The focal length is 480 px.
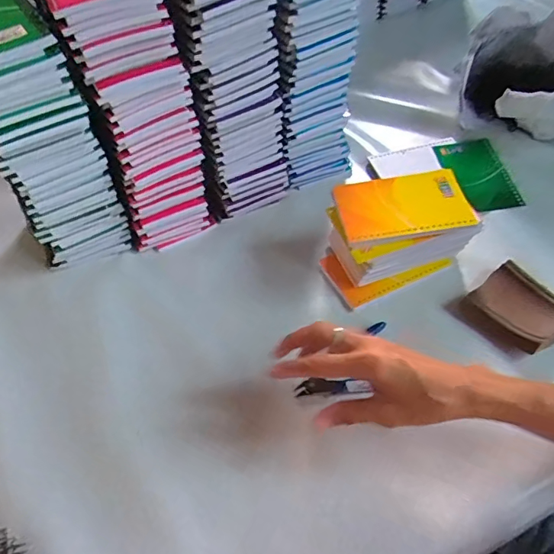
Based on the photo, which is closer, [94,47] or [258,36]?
[94,47]

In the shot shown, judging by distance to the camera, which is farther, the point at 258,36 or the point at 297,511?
the point at 258,36

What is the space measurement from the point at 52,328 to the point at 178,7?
349 mm

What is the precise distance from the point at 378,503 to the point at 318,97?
0.44 meters

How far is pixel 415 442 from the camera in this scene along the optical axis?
0.42m

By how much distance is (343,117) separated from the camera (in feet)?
2.03

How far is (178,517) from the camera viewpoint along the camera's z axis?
398 mm

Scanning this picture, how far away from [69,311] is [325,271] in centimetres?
29.6

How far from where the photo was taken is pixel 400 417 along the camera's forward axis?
359 millimetres

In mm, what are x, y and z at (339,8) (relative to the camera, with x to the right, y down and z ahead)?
(65, -276, 495)

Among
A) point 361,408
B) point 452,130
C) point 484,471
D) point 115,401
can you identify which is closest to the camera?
point 361,408

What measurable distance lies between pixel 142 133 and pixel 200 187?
0.10 m

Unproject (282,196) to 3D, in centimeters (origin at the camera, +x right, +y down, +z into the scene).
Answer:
(0.8, -10.7, 63.3)

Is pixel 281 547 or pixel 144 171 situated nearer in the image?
pixel 281 547

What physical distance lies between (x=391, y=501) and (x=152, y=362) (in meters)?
0.26

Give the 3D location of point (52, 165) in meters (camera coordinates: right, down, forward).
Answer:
(-0.215, -0.106, 0.453)

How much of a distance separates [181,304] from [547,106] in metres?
0.53

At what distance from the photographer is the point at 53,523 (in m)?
0.40

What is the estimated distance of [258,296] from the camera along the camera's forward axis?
21.32 inches

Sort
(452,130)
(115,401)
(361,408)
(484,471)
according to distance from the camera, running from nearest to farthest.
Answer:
(361,408), (484,471), (115,401), (452,130)

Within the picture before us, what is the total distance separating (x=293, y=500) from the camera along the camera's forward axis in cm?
40.0

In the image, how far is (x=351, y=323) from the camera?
514 mm

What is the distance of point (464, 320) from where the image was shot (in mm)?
509
